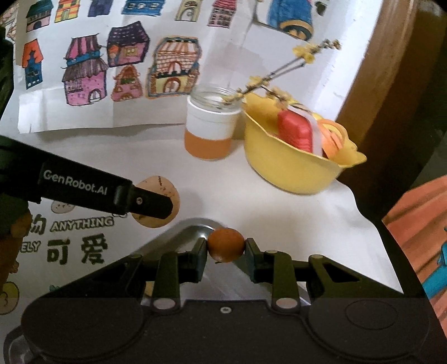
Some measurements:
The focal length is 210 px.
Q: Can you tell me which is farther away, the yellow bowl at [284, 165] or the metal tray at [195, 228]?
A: The yellow bowl
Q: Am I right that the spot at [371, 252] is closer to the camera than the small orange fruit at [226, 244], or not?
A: No
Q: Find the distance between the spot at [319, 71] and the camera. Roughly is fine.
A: 36 cm
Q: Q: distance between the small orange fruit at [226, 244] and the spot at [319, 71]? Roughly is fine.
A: 42 cm
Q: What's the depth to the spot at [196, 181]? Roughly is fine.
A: 31 cm
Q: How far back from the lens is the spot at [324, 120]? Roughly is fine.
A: 32 cm
